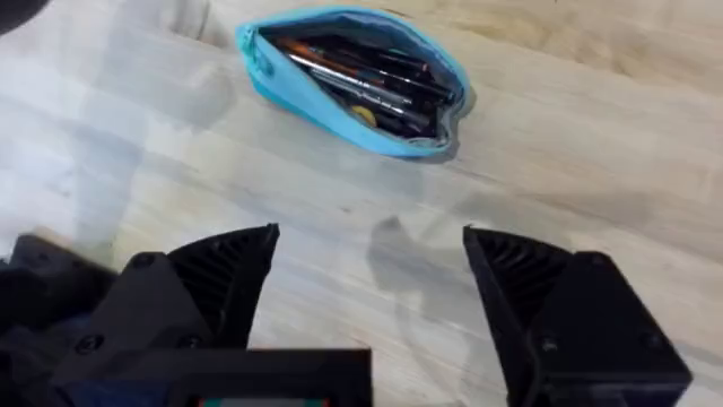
* **less depth (the point at (127, 25) vs the pens seen at (366, 86)):** pens seen at (366, 86)
* **lens-to-point at (355, 231) distance (m):** 0.436
* **camera depth of the point at (281, 217) (m):** 0.452
